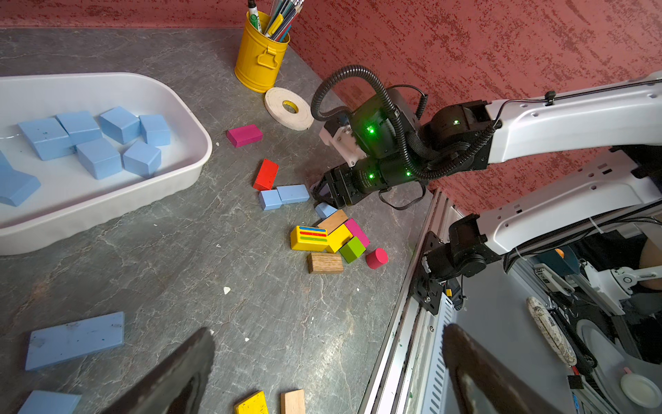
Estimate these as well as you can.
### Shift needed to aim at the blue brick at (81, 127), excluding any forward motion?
left by 303 millimetres, up by 40 millimetres

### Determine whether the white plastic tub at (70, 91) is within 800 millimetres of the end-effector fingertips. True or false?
true

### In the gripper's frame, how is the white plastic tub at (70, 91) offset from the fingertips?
left by 312 millimetres, up by 77 millimetres, forward by 246 millimetres

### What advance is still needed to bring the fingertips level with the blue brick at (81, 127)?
232 millimetres

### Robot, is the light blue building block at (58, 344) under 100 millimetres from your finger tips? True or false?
false

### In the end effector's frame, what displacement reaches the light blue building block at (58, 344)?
left by 238 millimetres, down by 107 millimetres, forward by 69 millimetres

